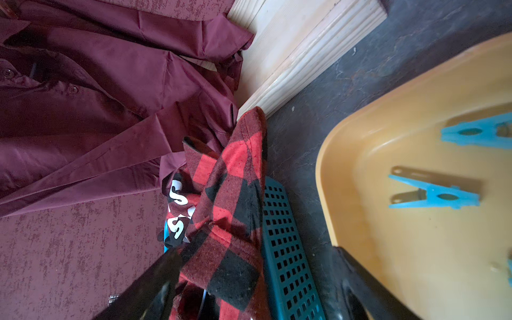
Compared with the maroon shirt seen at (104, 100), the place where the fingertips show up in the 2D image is lower.
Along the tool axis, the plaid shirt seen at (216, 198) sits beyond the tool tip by 9.9 cm.
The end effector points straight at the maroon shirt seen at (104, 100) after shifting 27.3 cm to the left and 2.7 cm up.
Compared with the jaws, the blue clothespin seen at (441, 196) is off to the right.
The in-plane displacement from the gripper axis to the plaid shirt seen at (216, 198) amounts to 4.3 cm to the left and 4.2 cm down.
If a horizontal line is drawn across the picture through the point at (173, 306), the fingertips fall above it.
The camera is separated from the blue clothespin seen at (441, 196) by 14.6 cm.
